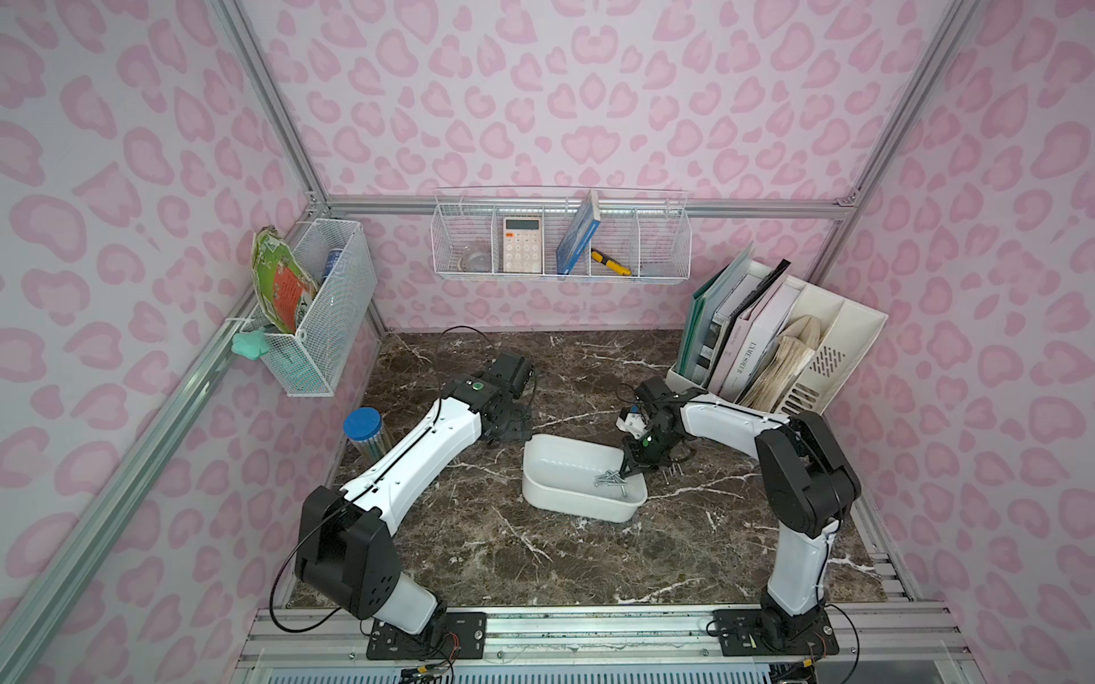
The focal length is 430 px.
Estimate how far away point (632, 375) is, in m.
1.13
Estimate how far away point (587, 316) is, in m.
1.25
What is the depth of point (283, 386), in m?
0.80
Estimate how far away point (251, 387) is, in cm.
77.8
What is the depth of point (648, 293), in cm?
118.3
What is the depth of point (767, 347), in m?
0.89
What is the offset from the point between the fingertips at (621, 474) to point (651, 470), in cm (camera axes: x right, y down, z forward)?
5.0, -2.5, -6.5
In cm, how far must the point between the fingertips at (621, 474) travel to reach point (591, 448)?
8.9
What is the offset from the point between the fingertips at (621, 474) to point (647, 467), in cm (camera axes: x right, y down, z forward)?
4.0, -3.3, -7.5
